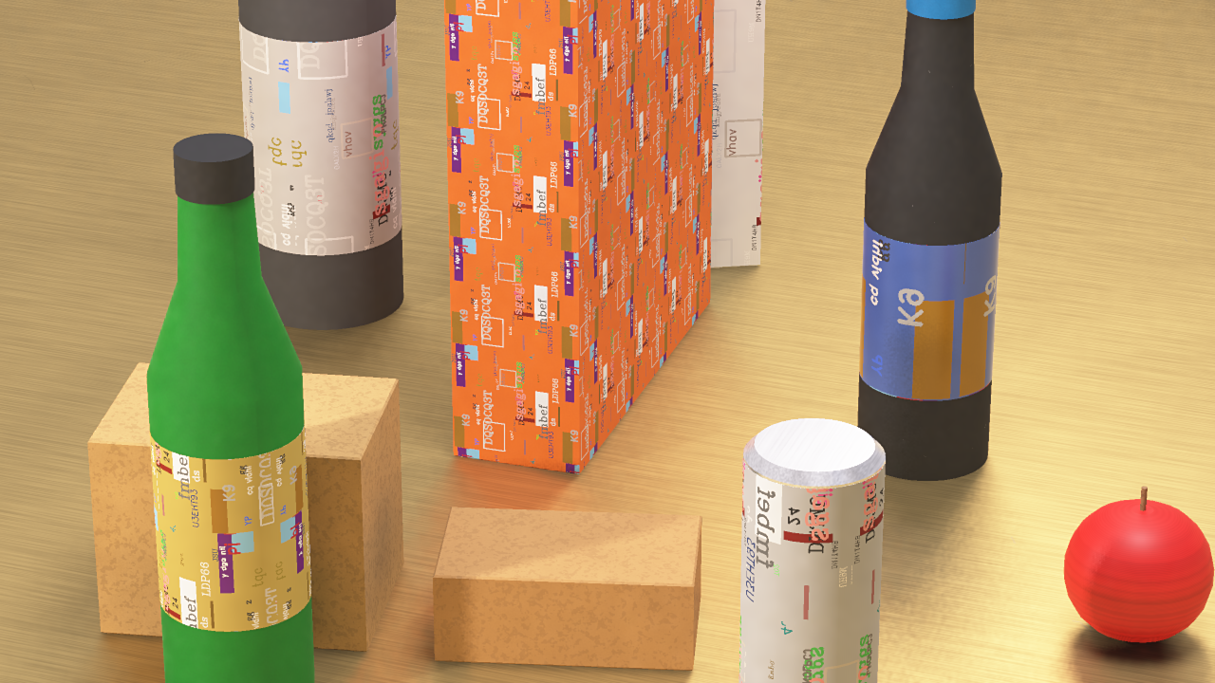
Does the camera see the point at 778,194 from a shorter distance than the box located at 568,588?
No
Does the camera see the bottle located at 228,443 from a shorter distance than the point at 1023,76?
Yes
Does the camera see the point at 761,584 from a shorter distance than the point at 580,249?
Yes
Does the camera see the point at 511,267 from a shorter distance than the point at 18,109?
Yes
Check: the point at 668,624 nearer than 1 m to camera?
No
What is the Euclidean distance between the bottle located at 228,443 and the box located at 568,588? In metres, please. Just the number.
0.16
